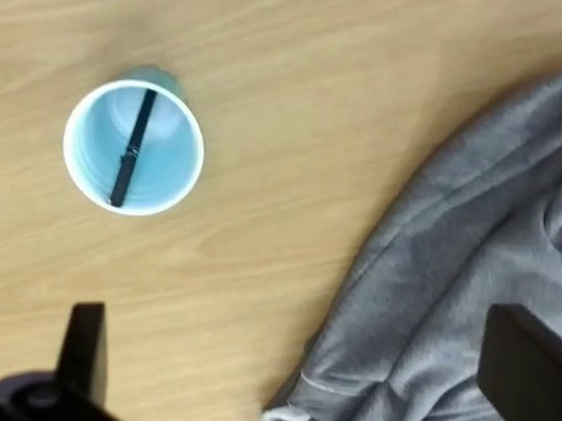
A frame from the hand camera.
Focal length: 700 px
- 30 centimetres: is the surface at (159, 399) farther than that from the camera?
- Yes
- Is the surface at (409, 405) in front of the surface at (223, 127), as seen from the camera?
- No
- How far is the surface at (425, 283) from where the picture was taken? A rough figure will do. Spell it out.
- Sixty-four centimetres
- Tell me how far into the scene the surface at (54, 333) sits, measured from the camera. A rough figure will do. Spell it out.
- Sixty-six centimetres
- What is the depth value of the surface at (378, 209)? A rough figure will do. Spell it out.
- Sixty-four centimetres
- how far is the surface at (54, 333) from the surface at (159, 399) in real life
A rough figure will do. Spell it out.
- Thirteen centimetres
